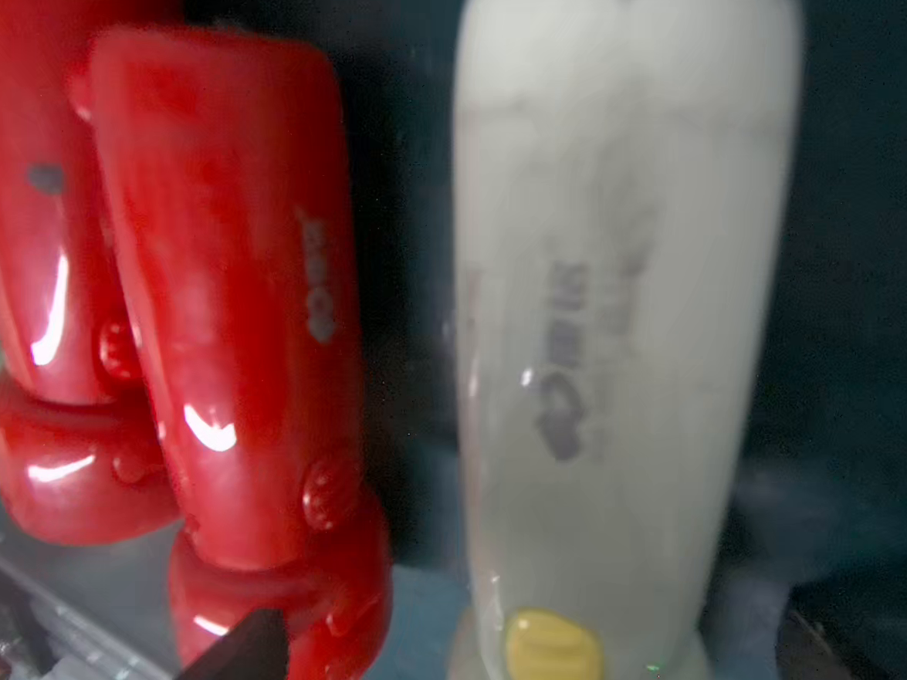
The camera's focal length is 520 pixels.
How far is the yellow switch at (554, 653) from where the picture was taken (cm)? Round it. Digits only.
8
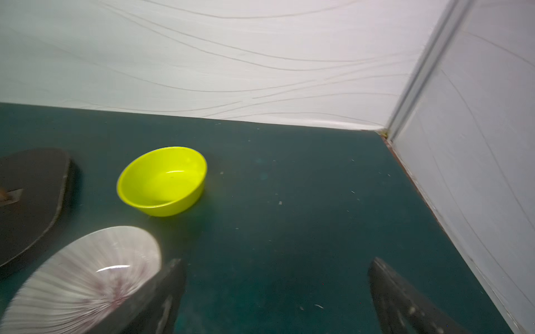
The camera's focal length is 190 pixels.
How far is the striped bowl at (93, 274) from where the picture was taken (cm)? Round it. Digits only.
20
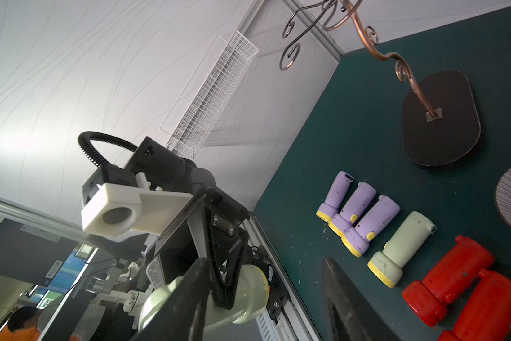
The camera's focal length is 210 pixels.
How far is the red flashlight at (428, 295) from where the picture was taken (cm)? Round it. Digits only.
28
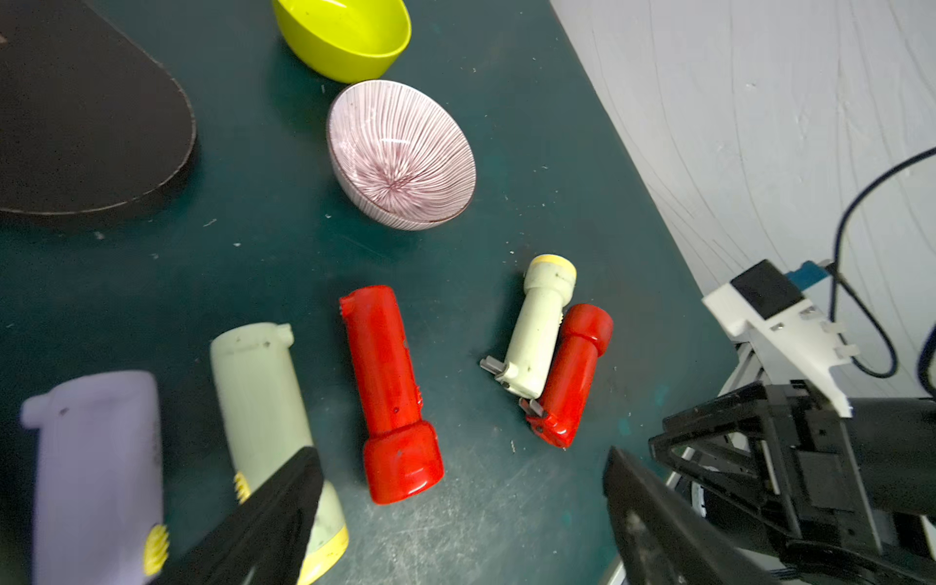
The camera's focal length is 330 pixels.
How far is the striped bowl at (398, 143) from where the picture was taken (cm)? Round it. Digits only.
28
